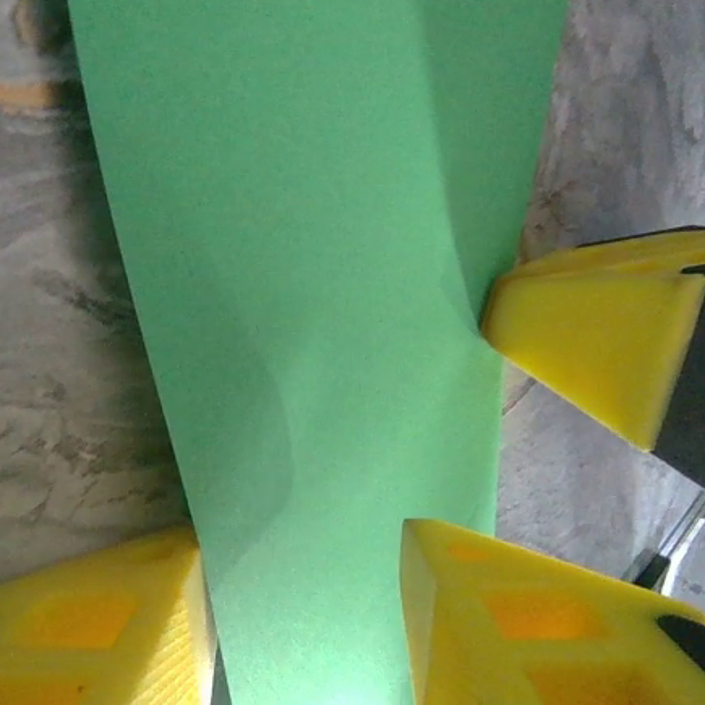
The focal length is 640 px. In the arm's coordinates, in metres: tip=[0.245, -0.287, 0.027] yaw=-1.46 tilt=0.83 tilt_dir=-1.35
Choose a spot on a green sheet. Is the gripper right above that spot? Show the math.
Green sheet: at (318, 101)
Spot straight below the gripper: (256, 522)
Gap right in the image ≈ 0.012 m
Gap up in the image ≈ 0.063 m
Image right, in the arm's axes = (cos(yaw), sin(yaw)) = (cos(-1.46), sin(-1.46)) = (0.111, -0.994)
Image up, in the arm's axes = (-sin(yaw), cos(yaw)) = (0.994, 0.111)
Move = gap right × image right + gap up × image up = 0.012 × (0.111, -0.994) + 0.063 × (0.994, 0.111) = (0.064, -0.005) m
Target = tip + move = (0.245, -0.287) + (0.064, -0.005) = (0.309, -0.292) m
Length of the move = √(0.064² + (-0.005)²) = 0.064 m
Lined up (within 0.02 m)? 0.064 ≥ 0.02, so no
